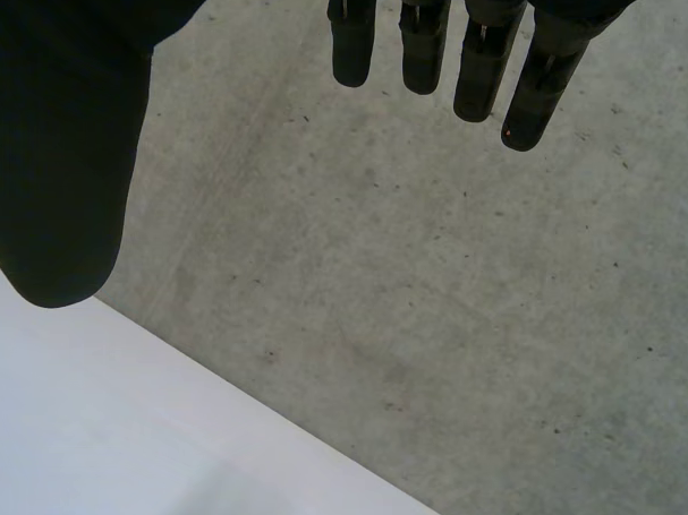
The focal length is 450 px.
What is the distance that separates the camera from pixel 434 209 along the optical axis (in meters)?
0.67

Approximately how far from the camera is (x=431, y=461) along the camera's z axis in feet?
2.30

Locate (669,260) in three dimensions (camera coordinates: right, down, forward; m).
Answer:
(0.459, 0.005, 0.634)

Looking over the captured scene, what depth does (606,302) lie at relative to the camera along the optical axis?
2.132ft

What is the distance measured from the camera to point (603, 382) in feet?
2.17

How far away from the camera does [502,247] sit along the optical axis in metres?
0.66

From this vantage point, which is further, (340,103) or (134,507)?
(340,103)

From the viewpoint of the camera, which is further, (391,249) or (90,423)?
(391,249)

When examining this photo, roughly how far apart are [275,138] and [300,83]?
0.301 ft

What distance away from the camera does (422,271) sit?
0.68 m

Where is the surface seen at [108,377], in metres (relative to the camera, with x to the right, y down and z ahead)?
(-0.301, 0.154, 0.563)

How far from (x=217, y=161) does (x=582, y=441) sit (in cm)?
70.1

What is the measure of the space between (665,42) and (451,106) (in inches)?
11.65

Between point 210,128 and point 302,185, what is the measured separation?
0.566 ft

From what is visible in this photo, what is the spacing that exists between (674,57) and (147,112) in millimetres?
775

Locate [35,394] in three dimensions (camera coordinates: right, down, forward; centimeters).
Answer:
(-33.2, 14.8, 47.1)

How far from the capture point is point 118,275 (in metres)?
0.73

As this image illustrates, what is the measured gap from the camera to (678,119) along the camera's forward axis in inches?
24.28

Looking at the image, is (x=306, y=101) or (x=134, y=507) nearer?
(x=134, y=507)

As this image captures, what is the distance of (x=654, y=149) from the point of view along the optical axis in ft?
2.05

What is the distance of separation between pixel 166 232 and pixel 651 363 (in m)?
0.76
